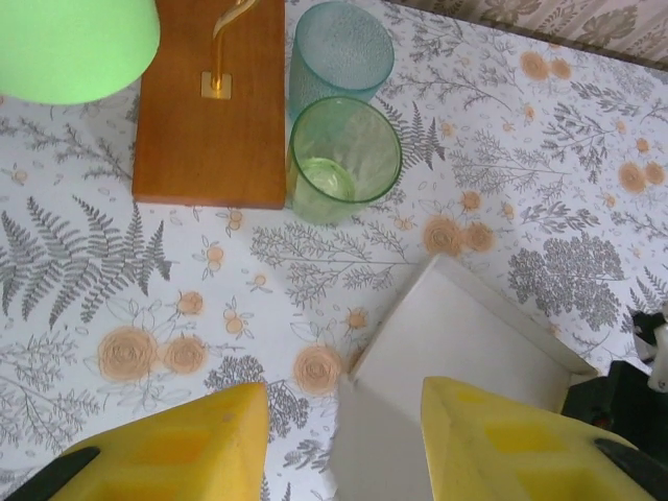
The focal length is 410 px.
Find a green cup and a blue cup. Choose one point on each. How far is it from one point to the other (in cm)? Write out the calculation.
Green cup: pixel (344, 150), depth ≈ 35.3 cm
Blue cup: pixel (341, 49), depth ≈ 33.6 cm
Difference across the image ≈ 8.0 cm
Depth difference = 35.3 - 33.6 = 1.7 cm
Straight-line distance = sqrt(difference across the image^2 + depth difference^2) = sqrt(8.0^2 + 1.7^2) = 8.2 cm
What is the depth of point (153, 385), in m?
0.30
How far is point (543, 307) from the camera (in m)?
0.41
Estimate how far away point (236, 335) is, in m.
0.33
